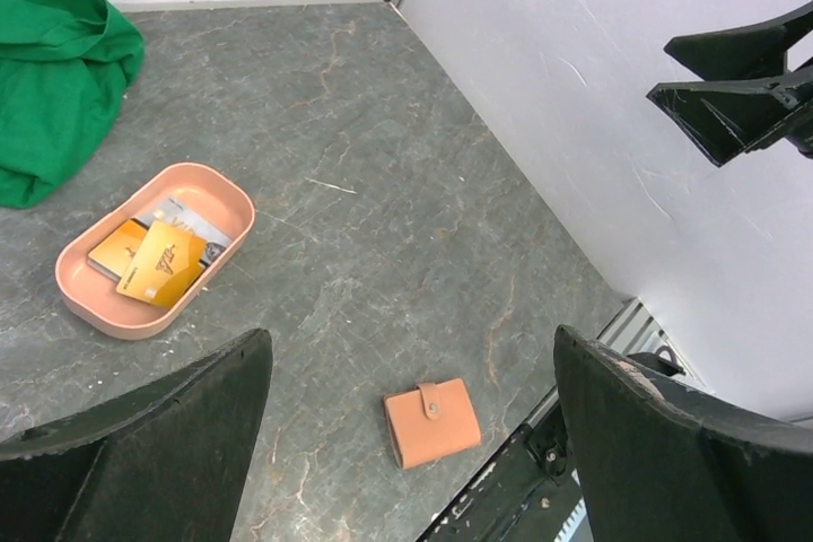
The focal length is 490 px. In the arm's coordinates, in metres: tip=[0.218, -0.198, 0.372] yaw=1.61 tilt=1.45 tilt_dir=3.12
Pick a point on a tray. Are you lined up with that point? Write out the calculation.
Tray: at (131, 321)
Going straight down, the gripper lands at: (221, 490)
Offset right in the picture ≈ -0.107 m
Offset up in the picture ≈ 0.134 m
Picture right, in the arm's axes = (cos(yaw), sin(yaw)) = (cos(1.61), sin(1.61)) = (-0.039, 0.999)
Picture up, in the arm's axes = (-sin(yaw), cos(yaw)) = (-0.999, -0.039)
Move = offset right · picture right + offset up · picture up = -0.107 · (-0.039, 0.999) + 0.134 · (-0.999, -0.039) = (-0.130, -0.112) m
New position = tip + move = (0.218, -0.198) + (-0.130, -0.112) = (0.088, -0.310) m
Distance to move = √((-0.130)² + (-0.112)²) = 0.172 m
Lined up (within 0.02 m)? 0.172 ≥ 0.02, so no
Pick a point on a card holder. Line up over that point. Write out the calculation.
Card holder: at (430, 412)
Going straight down, the gripper lands at: (221, 490)
Offset right in the picture ≈ 0.199 m
Offset up in the picture ≈ 0.089 m
Picture right, in the arm's axes = (cos(yaw), sin(yaw)) = (cos(1.61), sin(1.61)) = (-0.039, 0.999)
Picture up, in the arm's axes = (-sin(yaw), cos(yaw)) = (-0.999, -0.039)
Move = offset right · picture right + offset up · picture up = 0.199 · (-0.039, 0.999) + 0.089 · (-0.999, -0.039) = (-0.097, 0.195) m
New position = tip + move = (0.218, -0.198) + (-0.097, 0.195) = (0.121, -0.003) m
Distance to move = √((-0.097)² + 0.195²) = 0.218 m
Already lined up (within 0.02 m)? 0.218 ≥ 0.02, so no
